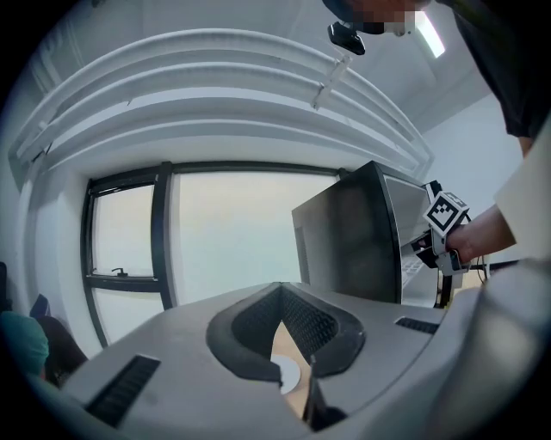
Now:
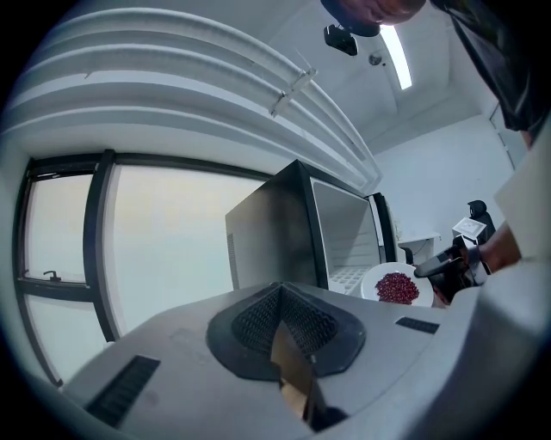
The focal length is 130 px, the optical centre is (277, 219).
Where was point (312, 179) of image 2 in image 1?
[384, 176]
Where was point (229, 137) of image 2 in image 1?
[277, 136]
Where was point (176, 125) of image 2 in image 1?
[227, 133]
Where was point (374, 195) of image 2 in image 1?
[430, 183]
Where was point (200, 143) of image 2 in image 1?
[251, 146]
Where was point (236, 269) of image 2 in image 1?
[306, 259]
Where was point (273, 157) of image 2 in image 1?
[321, 150]
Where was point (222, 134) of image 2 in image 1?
[271, 134]
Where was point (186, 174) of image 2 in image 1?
[241, 176]
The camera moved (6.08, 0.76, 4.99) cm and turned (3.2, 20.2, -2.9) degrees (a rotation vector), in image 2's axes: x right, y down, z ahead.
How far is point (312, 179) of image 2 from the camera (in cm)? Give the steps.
Same point in image 1: (384, 176)
Lens distortion: too large to triangulate
Depth ≈ 18.9 cm
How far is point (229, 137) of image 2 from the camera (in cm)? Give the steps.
Same point in image 1: (277, 136)
Lens distortion: too large to triangulate
Depth ≈ 75.3 cm
